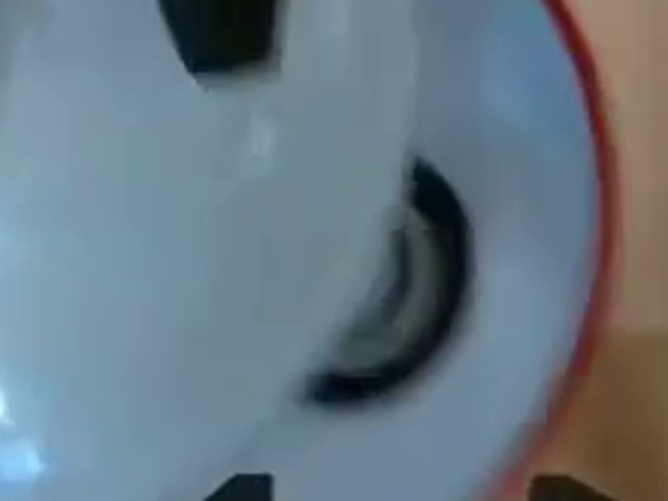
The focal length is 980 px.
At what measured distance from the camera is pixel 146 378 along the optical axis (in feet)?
0.335

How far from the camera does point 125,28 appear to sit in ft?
0.349

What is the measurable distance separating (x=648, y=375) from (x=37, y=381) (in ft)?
0.615

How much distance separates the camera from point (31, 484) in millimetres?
105

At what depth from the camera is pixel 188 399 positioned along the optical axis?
3.99 inches

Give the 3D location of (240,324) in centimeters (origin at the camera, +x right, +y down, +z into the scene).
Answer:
(-1.0, 0.8, 10.2)

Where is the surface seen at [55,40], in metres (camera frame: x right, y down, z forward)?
(-0.030, -0.022, 0.107)

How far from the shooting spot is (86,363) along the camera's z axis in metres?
0.103

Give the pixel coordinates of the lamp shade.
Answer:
(548,155)

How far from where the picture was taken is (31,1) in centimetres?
10.7

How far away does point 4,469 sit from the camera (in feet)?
0.346

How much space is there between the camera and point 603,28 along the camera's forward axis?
0.280 m
